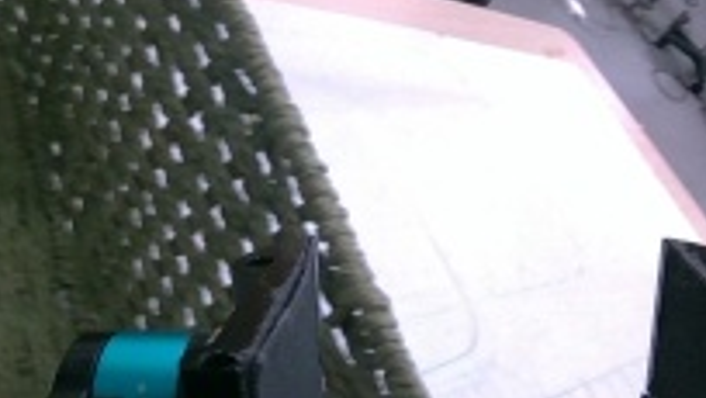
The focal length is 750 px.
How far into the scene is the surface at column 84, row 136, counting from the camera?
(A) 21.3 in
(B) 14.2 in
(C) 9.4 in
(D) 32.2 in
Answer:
C
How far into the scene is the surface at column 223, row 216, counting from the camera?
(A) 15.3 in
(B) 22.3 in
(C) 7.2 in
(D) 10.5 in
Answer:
C
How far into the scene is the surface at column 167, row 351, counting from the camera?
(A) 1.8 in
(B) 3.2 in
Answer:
B
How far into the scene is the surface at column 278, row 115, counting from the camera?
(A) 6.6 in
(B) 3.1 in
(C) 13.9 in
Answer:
A
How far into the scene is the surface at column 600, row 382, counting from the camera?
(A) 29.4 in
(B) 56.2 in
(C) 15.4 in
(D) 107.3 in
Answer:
C
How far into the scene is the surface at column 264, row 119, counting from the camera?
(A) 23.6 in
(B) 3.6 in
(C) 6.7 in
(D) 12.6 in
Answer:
C
